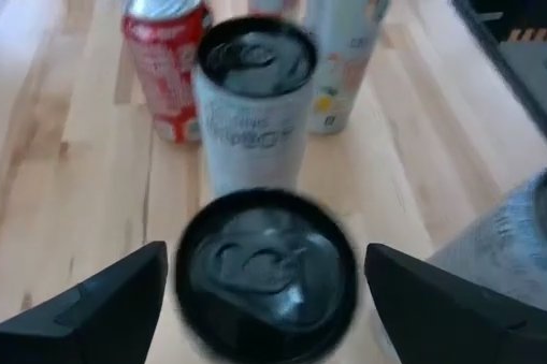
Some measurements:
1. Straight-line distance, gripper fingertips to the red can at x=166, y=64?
The gap is 18 centimetres.
